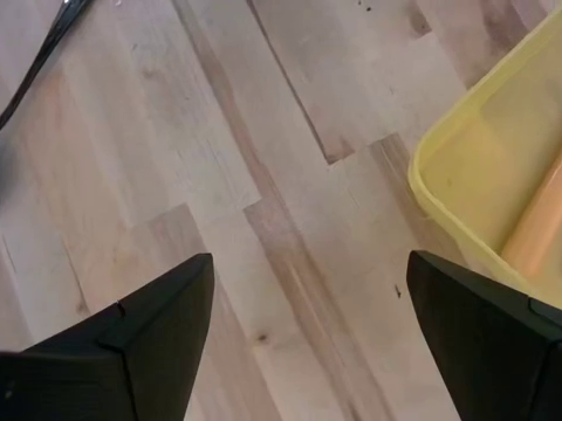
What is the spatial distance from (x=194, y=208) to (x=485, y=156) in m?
0.170

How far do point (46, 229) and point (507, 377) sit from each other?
0.269 meters

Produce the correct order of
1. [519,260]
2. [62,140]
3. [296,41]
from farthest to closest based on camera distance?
[62,140]
[296,41]
[519,260]

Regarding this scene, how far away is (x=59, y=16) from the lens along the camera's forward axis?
0.257 meters

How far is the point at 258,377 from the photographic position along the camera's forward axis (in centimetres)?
22.3

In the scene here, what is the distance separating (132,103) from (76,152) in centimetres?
5.0

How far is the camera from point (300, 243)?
22.3 cm

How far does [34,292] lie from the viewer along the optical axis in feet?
0.823

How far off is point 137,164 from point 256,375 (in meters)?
0.150

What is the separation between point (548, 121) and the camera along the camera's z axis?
0.666 feet

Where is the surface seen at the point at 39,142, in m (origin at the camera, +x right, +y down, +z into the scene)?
(-0.164, -0.046, 0.257)

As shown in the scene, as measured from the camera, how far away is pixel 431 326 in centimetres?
10.3

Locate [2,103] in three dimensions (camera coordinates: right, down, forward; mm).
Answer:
(-194, -75, 264)

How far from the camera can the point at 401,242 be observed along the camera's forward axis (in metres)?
0.213

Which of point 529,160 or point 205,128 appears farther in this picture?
point 205,128

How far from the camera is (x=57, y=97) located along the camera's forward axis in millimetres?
257

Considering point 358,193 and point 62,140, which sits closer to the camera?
point 358,193

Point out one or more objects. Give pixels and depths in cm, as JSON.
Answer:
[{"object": "yellow cutlery tray", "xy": [461, 176], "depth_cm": 20.9}]
